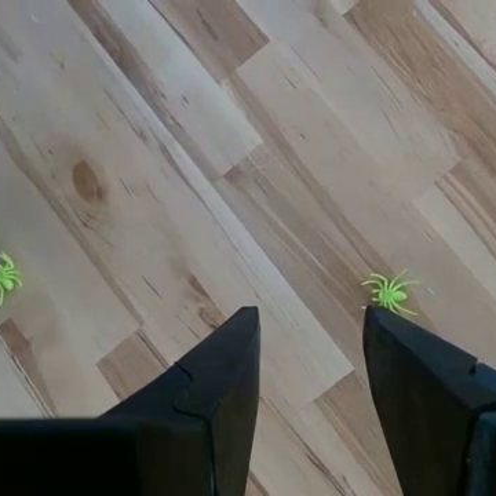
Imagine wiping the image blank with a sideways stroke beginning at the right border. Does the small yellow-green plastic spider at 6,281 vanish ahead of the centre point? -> No.
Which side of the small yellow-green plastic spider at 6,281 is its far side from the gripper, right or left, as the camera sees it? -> Left.
